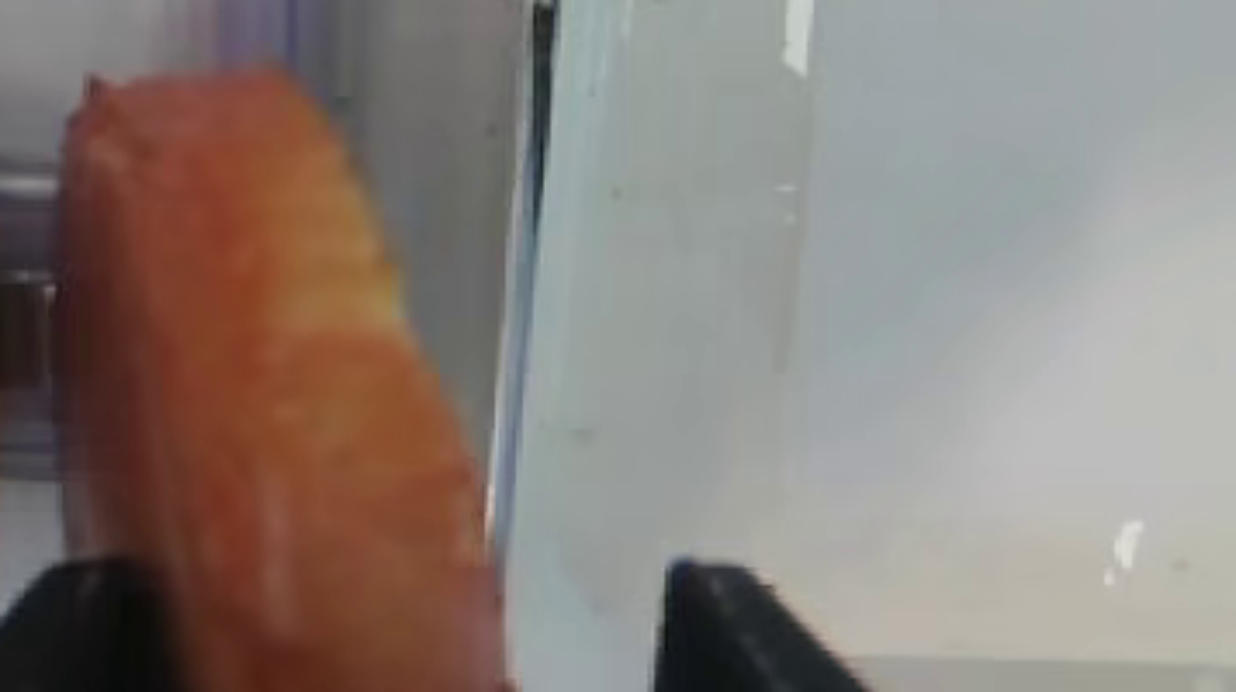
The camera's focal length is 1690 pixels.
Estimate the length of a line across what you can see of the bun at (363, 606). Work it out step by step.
Physical size ≈ 2.0 cm
Opposite edges: (172, 647), (494, 579)
Size in pixels = √((494 - 172)² + (647 - 579)²) = 329 px
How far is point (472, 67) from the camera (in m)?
0.172
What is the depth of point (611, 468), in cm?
19.6
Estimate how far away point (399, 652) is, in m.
0.092
